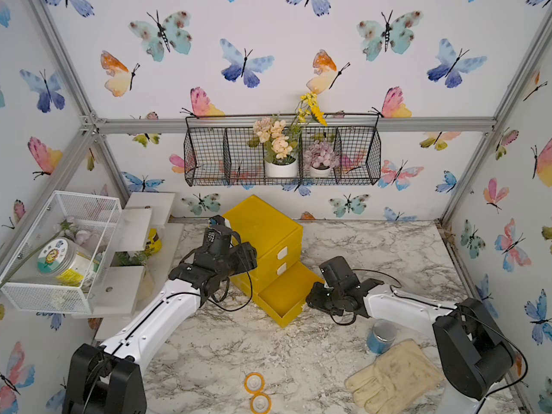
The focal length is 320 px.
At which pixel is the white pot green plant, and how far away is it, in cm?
(120, 259), 96.6 cm
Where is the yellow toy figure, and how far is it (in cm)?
(154, 242), 108.1 cm
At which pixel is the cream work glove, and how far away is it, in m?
(382, 386), 0.847 m
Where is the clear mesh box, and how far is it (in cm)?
(83, 229), 76.2 cm
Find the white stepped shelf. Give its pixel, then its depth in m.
(145, 253), 0.968 m
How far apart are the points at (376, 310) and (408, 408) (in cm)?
35.3
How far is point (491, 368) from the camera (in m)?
0.489
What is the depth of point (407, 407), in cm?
81.7
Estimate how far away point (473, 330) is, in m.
0.539
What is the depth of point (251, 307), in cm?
100.3
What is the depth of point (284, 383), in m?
0.861
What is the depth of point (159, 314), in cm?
51.4
